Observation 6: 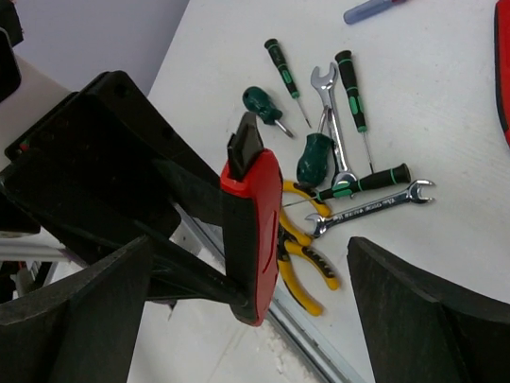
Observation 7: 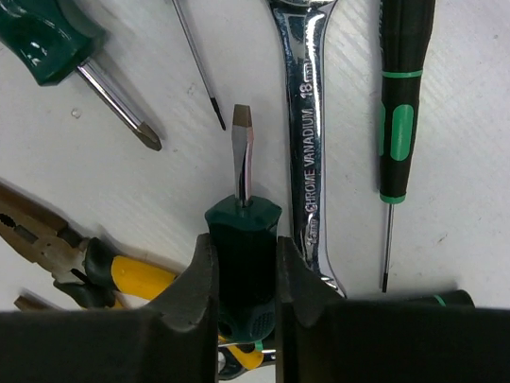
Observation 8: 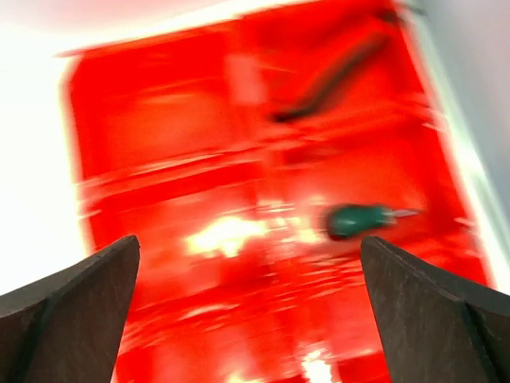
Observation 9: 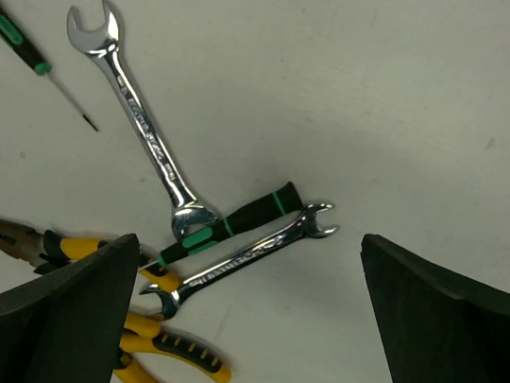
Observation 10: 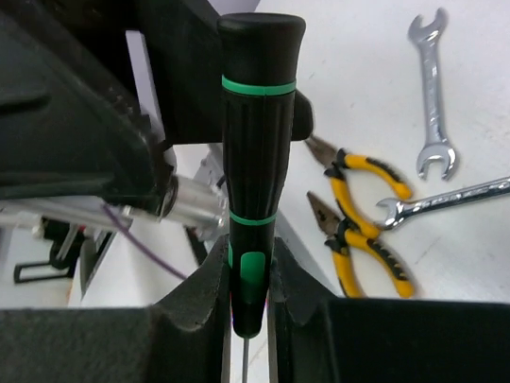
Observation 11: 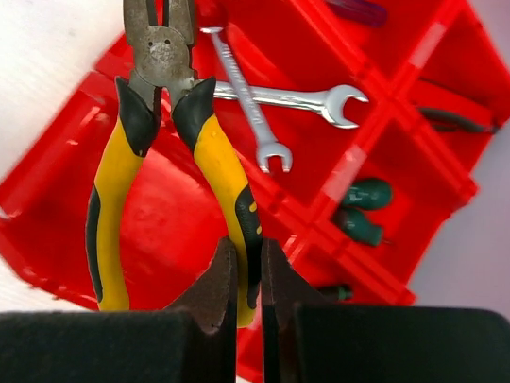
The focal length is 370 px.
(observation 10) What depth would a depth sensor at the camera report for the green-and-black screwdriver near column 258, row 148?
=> 8.7 centimetres.
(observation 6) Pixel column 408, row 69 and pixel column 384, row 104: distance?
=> 4.2 centimetres.
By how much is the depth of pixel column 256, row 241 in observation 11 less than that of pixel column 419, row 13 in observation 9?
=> 7.8 centimetres.
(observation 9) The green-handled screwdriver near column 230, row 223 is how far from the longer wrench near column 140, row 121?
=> 8.4 centimetres.
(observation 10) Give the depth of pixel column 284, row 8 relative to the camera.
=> 57.4 centimetres.
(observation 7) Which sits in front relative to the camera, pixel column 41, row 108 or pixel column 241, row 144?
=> Pixel column 241, row 144.
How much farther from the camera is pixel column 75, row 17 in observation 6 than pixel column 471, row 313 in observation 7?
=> 57.9 centimetres.
